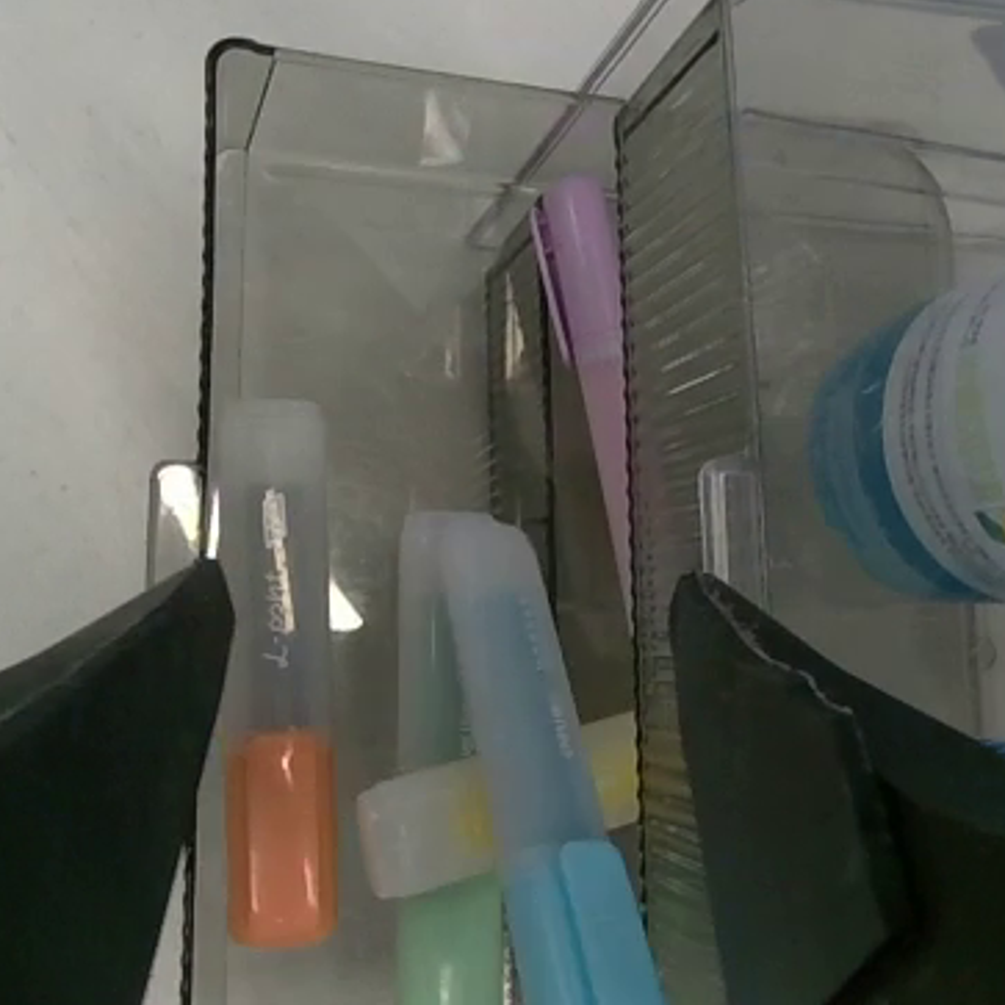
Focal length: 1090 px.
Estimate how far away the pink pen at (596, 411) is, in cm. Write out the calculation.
True size ≈ 9.9 cm
Opposite edges: (568, 179), (618, 582)
Size in the image = √((618 - 568)² + (582 - 179)²) = 406 px
Distance from the camera = focal length · true size / size in the image = 1090 · 9.9 / 406 = 26.6 cm
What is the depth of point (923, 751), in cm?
8.6
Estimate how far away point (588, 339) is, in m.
0.259
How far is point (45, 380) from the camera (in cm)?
29.4
